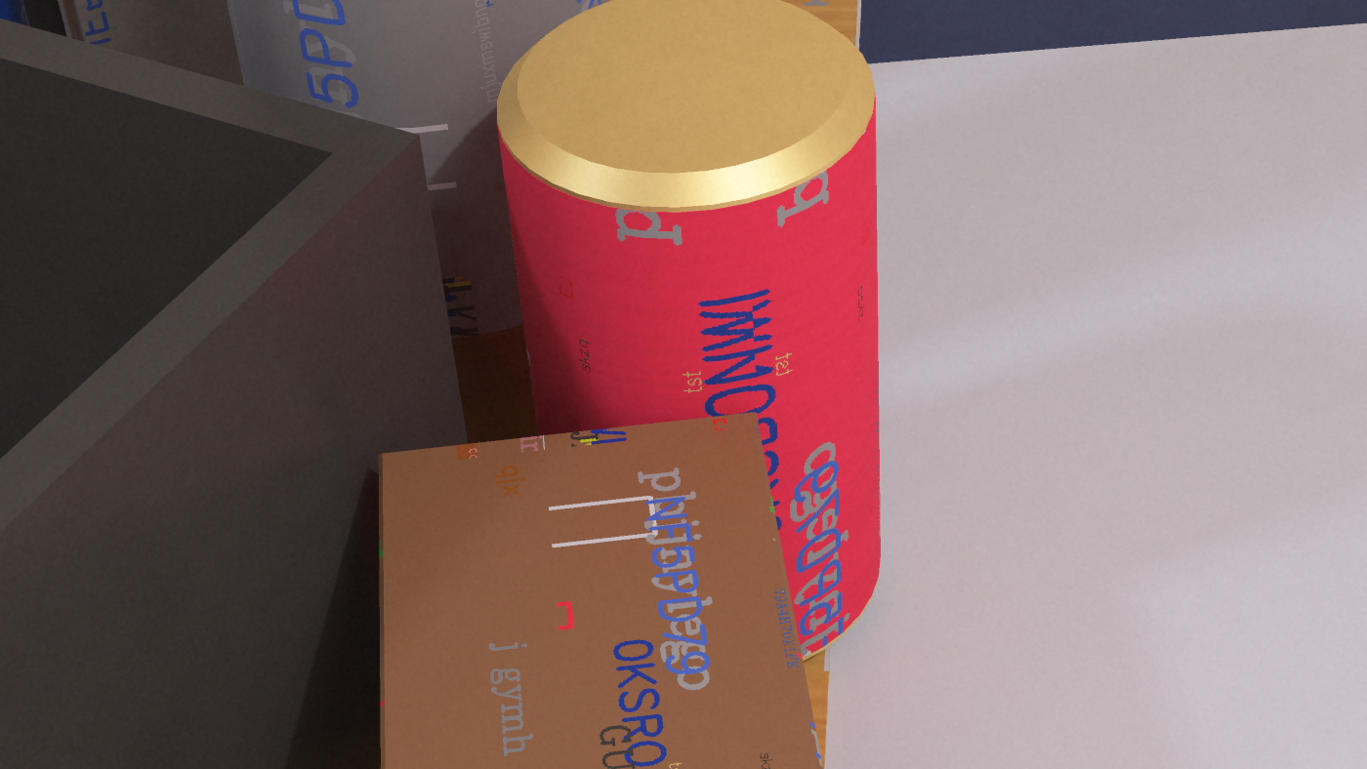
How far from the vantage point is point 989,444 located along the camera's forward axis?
531mm

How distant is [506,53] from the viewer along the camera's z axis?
1.525 feet

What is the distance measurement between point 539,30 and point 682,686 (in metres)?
0.146

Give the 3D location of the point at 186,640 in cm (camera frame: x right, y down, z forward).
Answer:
(-8.1, 4.2, 39.8)

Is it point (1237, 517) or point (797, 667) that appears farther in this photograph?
point (1237, 517)

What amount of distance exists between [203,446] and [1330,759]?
21.8 centimetres

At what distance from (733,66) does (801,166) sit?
2.9 cm

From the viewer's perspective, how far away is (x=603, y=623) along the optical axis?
39.2 cm

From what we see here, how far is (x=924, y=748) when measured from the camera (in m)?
0.467

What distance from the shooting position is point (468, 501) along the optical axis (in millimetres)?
416

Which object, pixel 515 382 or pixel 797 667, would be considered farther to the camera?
pixel 515 382

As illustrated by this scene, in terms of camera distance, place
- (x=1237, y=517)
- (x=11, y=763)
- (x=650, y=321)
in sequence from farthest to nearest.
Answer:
(x=1237, y=517) > (x=650, y=321) > (x=11, y=763)

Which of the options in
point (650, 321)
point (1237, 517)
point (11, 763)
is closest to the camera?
point (11, 763)

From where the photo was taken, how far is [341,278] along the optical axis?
0.409 meters

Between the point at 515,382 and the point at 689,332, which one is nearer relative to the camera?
the point at 689,332

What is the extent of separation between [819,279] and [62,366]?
0.553 feet

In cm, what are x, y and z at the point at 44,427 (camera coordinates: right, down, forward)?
(-9.5, 0.6, 36.5)

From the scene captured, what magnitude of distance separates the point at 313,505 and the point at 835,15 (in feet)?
0.953

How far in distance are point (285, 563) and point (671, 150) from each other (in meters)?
0.097

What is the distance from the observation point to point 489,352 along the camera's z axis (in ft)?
1.664

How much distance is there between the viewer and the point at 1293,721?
46.6 centimetres

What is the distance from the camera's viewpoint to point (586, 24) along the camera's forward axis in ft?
1.438

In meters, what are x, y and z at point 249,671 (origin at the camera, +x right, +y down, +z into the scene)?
(-0.074, 0.049, 0.418)
